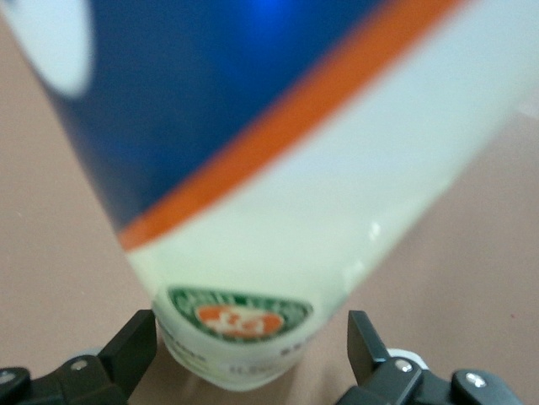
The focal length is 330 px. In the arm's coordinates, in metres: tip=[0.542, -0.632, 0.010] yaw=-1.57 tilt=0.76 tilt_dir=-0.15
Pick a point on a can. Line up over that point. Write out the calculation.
Can: at (278, 194)
Where the gripper would land: (251, 329)
Offset right in the picture ≈ 0.000 m
Offset up in the picture ≈ 0.007 m
Picture right, in the arm's axes = (cos(yaw), sin(yaw)) = (cos(-1.57), sin(-1.57)) = (0.001, -1.000)
Picture up, in the arm's axes = (-sin(yaw), cos(yaw)) = (1.000, 0.001)
Move = offset right × picture right + offset up × picture up = 0.000 × (0.001, -1.000) + 0.007 × (1.000, 0.001) = (0.007, 0.000) m
Target = tip + move = (0.542, -0.632) + (0.007, 0.000) = (0.549, -0.632) m
Length of the move = √(0.007² + 0.000²) = 0.007 m
Lined up before the move (within 0.02 m)? 0.007 < 0.02, so yes
